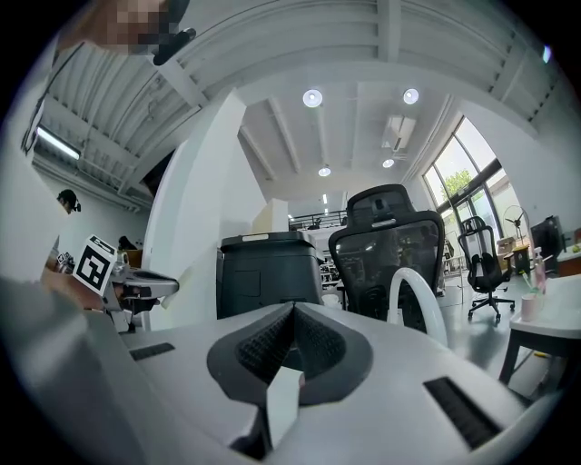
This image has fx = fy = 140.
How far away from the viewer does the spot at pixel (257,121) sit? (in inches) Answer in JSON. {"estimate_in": 169.7}
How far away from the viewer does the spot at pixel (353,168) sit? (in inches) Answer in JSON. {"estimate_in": 234.5}
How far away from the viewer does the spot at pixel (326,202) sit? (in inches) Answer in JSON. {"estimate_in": 253.5}
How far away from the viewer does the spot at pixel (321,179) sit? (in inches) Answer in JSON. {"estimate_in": 247.8}
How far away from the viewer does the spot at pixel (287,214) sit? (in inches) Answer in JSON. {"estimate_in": 81.3}
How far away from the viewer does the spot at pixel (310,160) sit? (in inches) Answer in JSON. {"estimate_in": 231.6}
